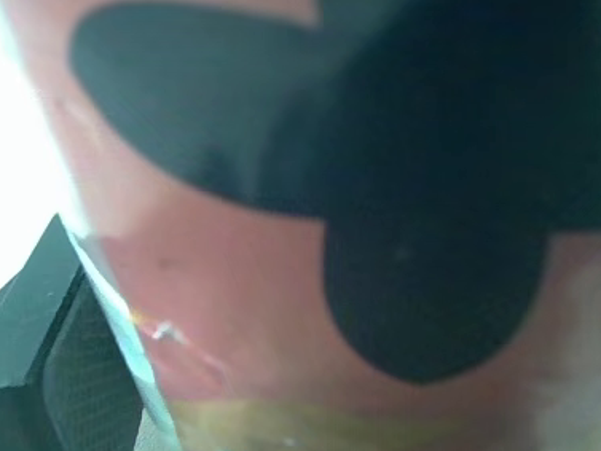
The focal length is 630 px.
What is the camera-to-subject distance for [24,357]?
6.1 cm

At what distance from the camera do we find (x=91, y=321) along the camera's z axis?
2.64 inches

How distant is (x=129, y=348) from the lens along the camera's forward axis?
6.5cm

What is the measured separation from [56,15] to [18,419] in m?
0.04

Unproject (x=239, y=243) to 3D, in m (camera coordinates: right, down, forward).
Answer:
(-0.006, 0.002, 0.062)

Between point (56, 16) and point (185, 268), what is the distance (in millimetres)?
26

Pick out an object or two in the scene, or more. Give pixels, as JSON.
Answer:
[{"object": "tube", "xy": [420, 136]}]

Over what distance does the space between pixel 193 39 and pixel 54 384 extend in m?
0.04

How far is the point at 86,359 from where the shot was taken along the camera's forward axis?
0.07 meters

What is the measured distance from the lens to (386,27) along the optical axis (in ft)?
0.16

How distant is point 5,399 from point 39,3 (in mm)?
36

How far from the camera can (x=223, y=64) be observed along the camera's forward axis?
0.05 metres

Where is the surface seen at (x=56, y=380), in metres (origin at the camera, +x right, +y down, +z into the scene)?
(-0.024, 0.015, 0.063)

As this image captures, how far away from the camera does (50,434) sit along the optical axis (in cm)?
6.3

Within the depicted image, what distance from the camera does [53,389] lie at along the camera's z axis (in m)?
0.06
